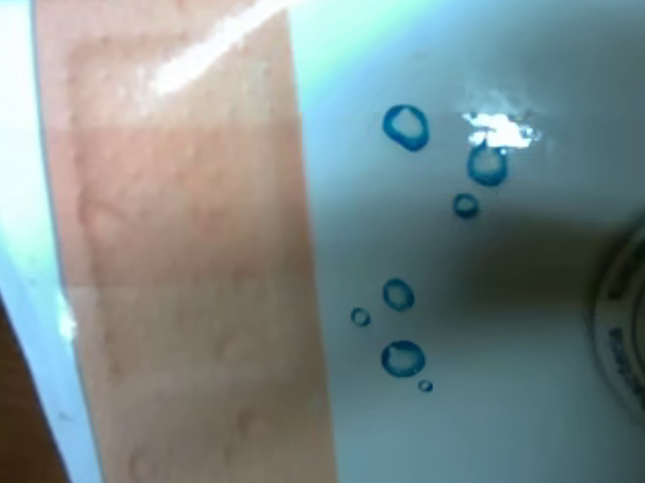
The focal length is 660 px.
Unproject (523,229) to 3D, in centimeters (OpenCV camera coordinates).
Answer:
(1.8, -0.1, 5.7)

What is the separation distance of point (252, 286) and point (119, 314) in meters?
0.013

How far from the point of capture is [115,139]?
6.3cm

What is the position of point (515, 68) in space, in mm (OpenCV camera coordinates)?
(17, -15, 56)

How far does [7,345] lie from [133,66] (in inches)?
16.82

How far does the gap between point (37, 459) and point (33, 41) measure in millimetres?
424

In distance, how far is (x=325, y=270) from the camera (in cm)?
6.3

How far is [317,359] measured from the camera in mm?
66

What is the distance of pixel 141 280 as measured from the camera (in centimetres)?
6.7

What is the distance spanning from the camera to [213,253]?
65 millimetres

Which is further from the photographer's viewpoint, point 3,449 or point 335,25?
point 3,449

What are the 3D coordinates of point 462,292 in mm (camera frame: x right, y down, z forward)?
(13, 5, 60)

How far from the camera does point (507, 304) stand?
0.059 meters

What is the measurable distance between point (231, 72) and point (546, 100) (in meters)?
0.028

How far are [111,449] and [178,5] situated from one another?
0.144 feet

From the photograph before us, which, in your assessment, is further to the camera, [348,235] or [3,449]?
[3,449]

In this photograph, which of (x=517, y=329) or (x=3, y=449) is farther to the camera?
(x=3, y=449)

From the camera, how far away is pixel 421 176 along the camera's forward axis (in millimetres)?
59

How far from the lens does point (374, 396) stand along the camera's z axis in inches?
2.56

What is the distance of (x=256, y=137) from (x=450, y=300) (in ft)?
0.076

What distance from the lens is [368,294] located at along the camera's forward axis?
0.206 feet
